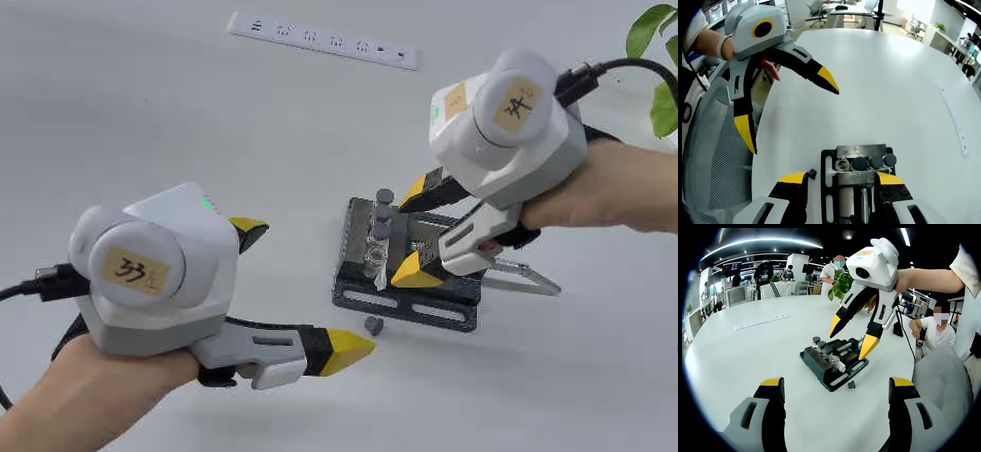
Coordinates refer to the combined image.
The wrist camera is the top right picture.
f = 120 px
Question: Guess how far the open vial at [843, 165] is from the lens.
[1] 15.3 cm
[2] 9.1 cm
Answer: [1]

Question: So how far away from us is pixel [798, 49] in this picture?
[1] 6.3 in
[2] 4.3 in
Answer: [1]

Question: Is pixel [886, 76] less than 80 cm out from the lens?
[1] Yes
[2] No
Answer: [1]

